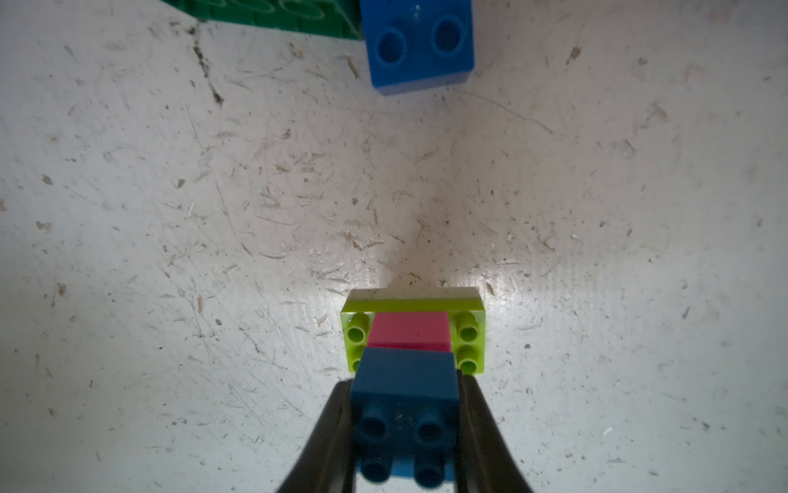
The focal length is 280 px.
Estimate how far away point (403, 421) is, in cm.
7.4
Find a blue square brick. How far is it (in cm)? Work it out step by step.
Pixel: (417, 33)
Opposite edges: (367, 47), (472, 42)
Span in pixels = √((472 − 367)² + (47 − 42)²) = 105 px
Actual span ≈ 3.1 cm
Depth = focal length × actual span / span in pixels = 280 × 3.1 / 105 = 8.3 cm
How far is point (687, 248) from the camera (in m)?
0.117
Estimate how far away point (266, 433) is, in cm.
16.1
